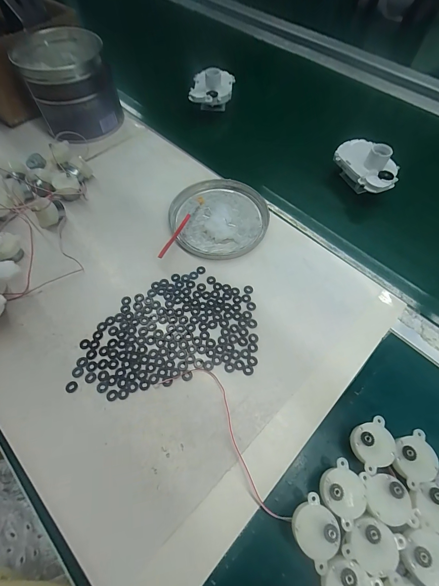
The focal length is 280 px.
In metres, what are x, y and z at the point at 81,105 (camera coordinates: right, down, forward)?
(-0.198, -0.269, 0.404)

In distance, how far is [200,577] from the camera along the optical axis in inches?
8.24

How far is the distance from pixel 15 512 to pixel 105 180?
0.399 metres

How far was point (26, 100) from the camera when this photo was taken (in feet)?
1.373

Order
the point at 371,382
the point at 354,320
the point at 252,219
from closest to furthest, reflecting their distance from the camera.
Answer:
1. the point at 371,382
2. the point at 354,320
3. the point at 252,219

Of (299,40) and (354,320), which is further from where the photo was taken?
(299,40)

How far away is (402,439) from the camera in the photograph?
0.234 metres

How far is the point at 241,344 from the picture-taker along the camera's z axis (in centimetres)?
29.7

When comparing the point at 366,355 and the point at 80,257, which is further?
the point at 80,257

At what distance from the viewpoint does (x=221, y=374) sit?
11.09 inches

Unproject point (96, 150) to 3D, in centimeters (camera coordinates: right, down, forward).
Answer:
(-19.4, -22.4, 44.4)

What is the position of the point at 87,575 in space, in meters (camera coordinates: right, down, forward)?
(-0.099, 0.211, 0.210)

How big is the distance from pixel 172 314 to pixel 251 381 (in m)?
0.110

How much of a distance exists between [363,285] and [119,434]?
30.6 cm

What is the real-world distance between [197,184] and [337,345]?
282 mm

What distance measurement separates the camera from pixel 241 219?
38.3cm

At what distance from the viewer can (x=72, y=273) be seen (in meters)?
0.331

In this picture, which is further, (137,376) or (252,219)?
(252,219)

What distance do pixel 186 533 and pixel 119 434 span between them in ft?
0.309

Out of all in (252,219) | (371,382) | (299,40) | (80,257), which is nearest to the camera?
(371,382)

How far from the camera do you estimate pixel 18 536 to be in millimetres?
230

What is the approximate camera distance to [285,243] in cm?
35.5

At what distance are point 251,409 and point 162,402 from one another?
0.281 feet
